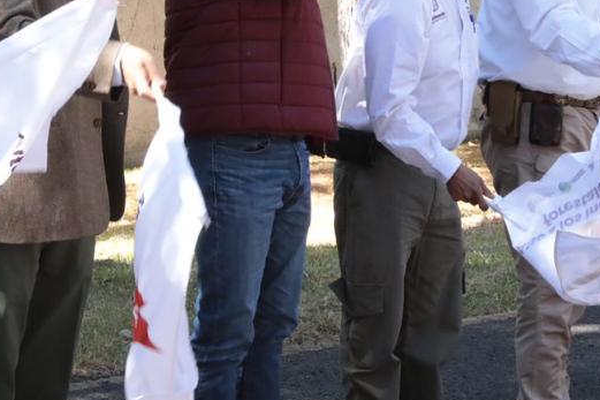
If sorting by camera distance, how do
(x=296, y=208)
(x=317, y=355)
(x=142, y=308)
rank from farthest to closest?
(x=317, y=355) → (x=296, y=208) → (x=142, y=308)

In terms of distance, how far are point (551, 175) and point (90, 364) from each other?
2.60m

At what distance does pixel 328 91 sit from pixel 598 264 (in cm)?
96

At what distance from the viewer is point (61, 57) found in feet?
13.1

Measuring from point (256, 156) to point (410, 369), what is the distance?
1.10m

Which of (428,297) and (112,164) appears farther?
(428,297)

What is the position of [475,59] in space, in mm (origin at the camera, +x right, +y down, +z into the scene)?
(549, -440, 5292)

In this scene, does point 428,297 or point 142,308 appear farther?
point 428,297

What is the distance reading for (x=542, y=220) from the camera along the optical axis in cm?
505

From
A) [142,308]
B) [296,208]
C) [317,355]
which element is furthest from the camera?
[317,355]

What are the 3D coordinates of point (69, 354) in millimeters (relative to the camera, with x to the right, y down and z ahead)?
(-606, 405, 4509)

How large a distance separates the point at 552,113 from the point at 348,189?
0.77 meters

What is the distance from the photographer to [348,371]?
529 cm

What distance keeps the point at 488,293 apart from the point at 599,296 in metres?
3.69

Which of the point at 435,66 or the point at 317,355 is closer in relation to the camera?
the point at 435,66

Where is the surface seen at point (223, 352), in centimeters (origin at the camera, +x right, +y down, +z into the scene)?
(-21, 42, 470)

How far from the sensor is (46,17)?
3976mm

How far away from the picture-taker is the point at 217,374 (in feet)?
15.5

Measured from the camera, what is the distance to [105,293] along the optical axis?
912 cm

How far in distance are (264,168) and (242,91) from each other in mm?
225

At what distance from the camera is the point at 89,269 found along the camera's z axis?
178 inches

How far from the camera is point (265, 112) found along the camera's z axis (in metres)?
4.59

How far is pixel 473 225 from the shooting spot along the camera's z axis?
12.3 meters
